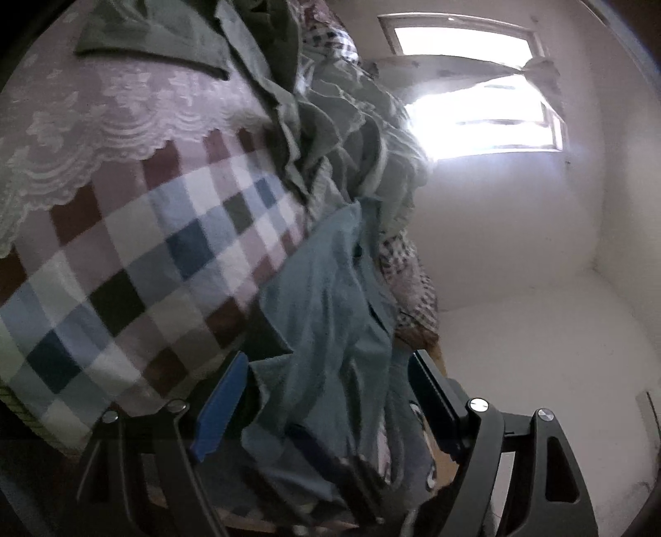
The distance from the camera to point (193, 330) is 0.114 m.
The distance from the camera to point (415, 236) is 1.528 m.
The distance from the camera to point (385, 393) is 0.410 m.
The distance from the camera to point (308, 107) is 0.243 m.
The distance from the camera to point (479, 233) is 1.471 m.
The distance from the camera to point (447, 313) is 1.846 m.
